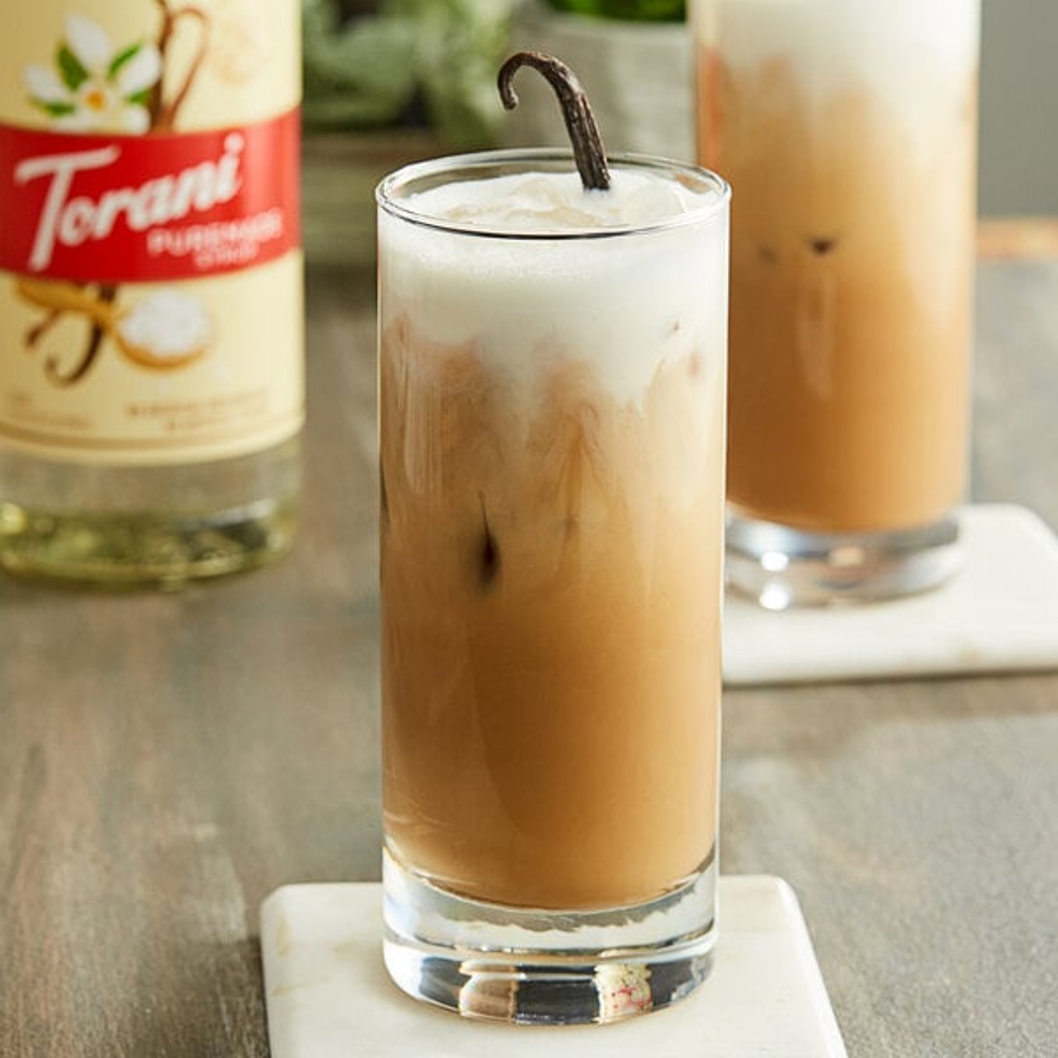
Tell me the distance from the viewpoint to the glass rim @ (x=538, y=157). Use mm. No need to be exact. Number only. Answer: 699
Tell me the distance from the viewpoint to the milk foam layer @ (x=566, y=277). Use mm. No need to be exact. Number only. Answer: 651
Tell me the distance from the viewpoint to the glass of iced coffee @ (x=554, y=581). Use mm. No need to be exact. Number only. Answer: 671
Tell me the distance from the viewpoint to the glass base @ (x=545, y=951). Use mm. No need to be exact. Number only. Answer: 688
